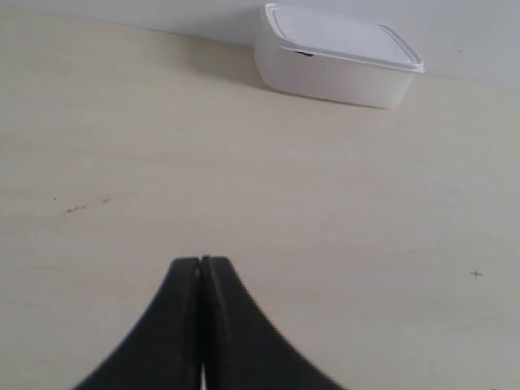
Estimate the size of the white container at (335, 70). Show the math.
Actual size: about 19.3 cm
Edges: (255, 43), (419, 75)
Size in the image = sqrt((419 - 255)^2 + (75 - 43)^2) = 167 px
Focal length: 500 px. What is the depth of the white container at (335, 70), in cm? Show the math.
Distance = focal length * actual size / size in the image = 500 * 19.3 / 167 = 57.8 cm
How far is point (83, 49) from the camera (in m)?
0.58
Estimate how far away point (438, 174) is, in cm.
51.3
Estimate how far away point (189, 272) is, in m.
0.11
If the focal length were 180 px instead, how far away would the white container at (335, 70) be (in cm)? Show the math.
Distance = focal length * actual size / size in the image = 180 * 19.3 / 167 = 20.8 cm
